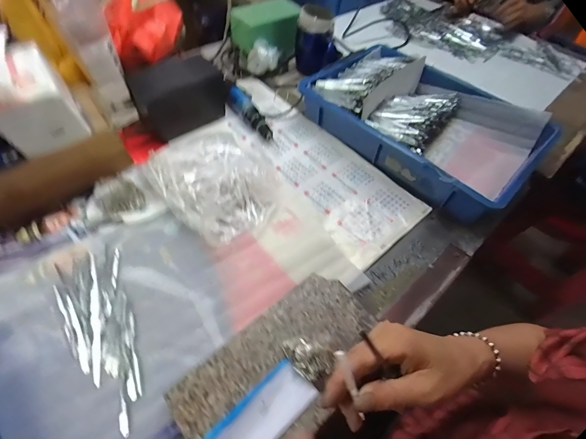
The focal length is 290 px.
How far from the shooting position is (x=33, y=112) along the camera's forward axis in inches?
15.21

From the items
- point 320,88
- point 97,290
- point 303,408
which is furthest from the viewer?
point 320,88

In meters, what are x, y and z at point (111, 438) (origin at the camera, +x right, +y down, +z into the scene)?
(-0.198, 0.238, 0.320)

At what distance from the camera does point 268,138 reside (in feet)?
1.961

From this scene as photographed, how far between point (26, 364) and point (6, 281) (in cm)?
13.8

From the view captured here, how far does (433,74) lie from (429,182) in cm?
32.5

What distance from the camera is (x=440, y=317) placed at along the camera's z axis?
4.021ft

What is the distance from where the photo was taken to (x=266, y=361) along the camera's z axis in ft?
1.126

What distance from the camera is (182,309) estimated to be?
405 millimetres

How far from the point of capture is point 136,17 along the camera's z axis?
697 millimetres

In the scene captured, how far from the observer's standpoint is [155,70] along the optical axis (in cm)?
78.6

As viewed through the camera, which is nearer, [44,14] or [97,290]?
[97,290]

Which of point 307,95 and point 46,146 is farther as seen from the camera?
point 307,95

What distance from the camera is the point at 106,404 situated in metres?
0.337

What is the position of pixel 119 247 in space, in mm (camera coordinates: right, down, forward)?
(-267, 44, 453)

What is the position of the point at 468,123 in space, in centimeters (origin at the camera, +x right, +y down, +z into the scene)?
(38.9, -21.2, 65.0)

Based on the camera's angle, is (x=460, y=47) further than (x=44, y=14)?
Yes

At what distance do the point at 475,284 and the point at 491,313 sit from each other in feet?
0.456

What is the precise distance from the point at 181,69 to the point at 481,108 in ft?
2.425

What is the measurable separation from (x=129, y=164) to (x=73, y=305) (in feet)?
0.861

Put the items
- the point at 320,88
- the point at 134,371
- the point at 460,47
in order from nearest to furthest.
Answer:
the point at 134,371 → the point at 320,88 → the point at 460,47

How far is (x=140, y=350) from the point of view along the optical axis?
0.372 metres

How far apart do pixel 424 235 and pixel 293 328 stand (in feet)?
0.895
